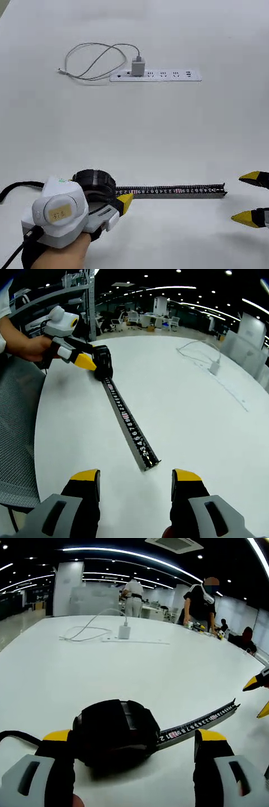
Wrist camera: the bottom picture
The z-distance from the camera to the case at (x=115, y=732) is 3.3 inches.
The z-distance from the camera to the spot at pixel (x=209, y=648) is 26.0 inches.
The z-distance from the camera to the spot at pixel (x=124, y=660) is 13.6 inches.
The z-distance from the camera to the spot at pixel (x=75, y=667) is 11.1 inches.
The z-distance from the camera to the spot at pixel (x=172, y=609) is 206.3 inches.
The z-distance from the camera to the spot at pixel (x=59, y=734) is 3.2 inches.
